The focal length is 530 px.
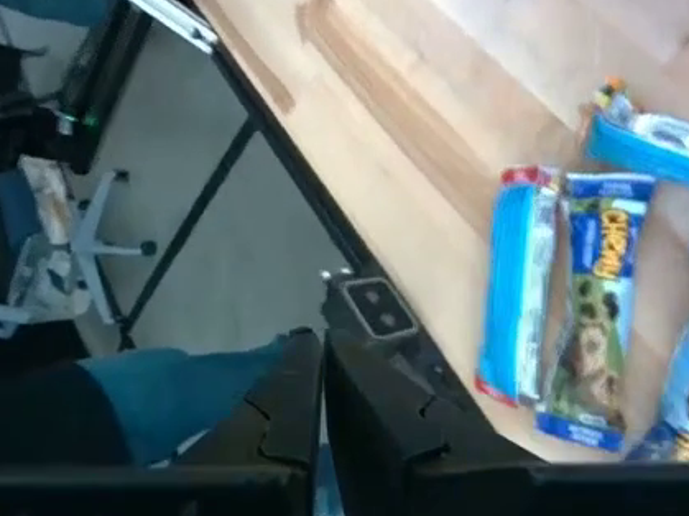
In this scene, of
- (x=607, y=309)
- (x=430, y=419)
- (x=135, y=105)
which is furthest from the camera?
(x=135, y=105)

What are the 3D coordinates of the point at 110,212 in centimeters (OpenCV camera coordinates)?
(-105.5, -20.6, 232.5)

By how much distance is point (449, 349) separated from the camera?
0.344 metres

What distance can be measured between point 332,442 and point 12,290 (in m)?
2.075

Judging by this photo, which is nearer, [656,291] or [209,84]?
[656,291]

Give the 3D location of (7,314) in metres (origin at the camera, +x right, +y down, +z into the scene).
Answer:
(-1.224, 0.206, 1.812)

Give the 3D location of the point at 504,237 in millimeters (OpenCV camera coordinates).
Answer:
(84, -11, 299)

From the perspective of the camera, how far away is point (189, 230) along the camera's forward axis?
192.6 cm

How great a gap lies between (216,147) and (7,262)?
82.5 cm

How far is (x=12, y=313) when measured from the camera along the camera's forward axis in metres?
1.823

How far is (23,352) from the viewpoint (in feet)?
6.820

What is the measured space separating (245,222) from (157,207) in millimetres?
552

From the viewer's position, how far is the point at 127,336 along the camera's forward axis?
2239mm

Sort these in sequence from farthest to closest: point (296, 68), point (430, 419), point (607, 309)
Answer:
point (296, 68) → point (607, 309) → point (430, 419)

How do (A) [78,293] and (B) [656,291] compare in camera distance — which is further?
(A) [78,293]

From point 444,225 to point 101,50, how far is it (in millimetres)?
486

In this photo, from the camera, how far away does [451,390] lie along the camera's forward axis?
34.6 cm

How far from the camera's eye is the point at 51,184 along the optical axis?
2.397 metres

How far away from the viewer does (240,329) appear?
68.80 inches

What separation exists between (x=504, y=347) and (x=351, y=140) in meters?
0.180

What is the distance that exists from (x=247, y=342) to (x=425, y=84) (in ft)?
4.819

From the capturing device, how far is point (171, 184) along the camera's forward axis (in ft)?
6.571
